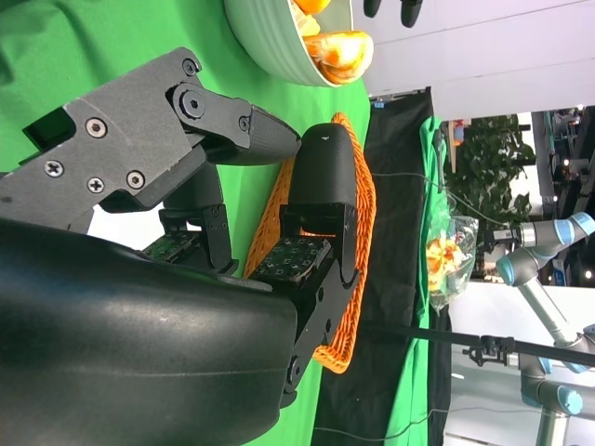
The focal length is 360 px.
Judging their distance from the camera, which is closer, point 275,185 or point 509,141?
point 275,185

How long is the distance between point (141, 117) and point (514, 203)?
4.624 m

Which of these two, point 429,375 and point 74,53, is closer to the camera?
point 74,53

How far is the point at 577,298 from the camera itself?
5.567ft

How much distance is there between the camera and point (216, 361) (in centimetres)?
8.5

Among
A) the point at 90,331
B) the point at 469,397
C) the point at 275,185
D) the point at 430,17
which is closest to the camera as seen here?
the point at 90,331

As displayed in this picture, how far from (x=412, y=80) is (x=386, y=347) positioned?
2.213 meters

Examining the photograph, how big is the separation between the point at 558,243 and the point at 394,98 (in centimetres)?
70.1

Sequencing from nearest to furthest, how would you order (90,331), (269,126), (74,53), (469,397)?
(90,331), (269,126), (74,53), (469,397)

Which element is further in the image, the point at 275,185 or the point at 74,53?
the point at 275,185

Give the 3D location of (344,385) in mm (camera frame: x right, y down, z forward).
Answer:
(97, 372, 821)

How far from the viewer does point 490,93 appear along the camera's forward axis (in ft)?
8.132

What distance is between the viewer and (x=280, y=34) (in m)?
0.344

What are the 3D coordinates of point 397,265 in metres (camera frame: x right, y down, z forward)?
(0.250, 0.114, 0.950)

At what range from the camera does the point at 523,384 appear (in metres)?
1.206

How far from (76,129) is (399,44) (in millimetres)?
2552

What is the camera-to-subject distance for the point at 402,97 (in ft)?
4.172

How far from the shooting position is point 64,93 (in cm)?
22.5

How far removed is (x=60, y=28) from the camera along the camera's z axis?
0.223 m

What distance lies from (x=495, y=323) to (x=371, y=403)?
127.9 centimetres

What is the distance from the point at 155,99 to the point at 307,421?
1.752 feet

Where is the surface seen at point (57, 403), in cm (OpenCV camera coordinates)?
(-4.2, 3.1, 6.1)

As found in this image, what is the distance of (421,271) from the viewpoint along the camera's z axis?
954 millimetres
